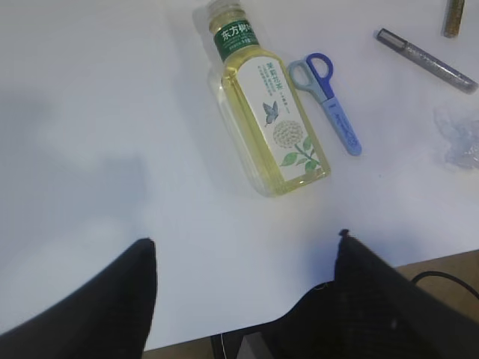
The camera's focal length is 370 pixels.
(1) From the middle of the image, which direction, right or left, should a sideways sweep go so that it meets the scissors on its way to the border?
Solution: right
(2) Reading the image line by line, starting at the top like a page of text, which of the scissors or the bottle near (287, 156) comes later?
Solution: the bottle
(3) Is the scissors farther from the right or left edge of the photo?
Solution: left
